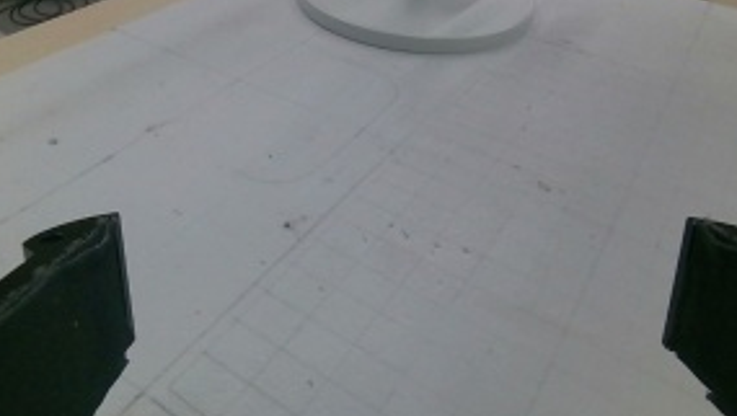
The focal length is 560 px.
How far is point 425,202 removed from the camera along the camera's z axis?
0.307 meters

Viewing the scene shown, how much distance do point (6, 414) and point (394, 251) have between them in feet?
0.740

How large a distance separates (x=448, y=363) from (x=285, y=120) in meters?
0.191

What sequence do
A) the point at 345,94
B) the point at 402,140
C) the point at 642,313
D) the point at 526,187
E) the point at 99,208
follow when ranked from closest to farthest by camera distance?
the point at 642,313 → the point at 99,208 → the point at 526,187 → the point at 402,140 → the point at 345,94

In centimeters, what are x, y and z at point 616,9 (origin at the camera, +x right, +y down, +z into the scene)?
(23.3, -18.7, 53.6)

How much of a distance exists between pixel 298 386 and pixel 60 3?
2087 mm

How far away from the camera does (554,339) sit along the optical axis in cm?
24.7

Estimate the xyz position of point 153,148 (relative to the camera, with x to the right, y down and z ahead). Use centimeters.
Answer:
(-12.6, -3.5, 32.3)

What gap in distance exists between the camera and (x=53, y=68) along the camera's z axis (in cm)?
38.0

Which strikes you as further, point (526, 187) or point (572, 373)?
point (526, 187)

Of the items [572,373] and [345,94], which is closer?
[572,373]

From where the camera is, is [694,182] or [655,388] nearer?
[655,388]

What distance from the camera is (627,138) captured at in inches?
14.62

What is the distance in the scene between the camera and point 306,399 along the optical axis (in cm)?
21.6

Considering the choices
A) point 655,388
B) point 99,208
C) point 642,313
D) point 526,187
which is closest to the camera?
point 655,388

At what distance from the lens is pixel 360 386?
0.222 metres

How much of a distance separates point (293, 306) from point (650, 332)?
0.159 metres

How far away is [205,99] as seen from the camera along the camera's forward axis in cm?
36.5

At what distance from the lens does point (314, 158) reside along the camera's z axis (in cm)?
32.8

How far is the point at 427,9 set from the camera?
1.538 feet

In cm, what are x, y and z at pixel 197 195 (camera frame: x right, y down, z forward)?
(-9.1, -0.7, 29.6)

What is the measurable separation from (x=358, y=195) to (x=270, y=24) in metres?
0.217

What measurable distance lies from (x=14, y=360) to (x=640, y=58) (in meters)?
0.497
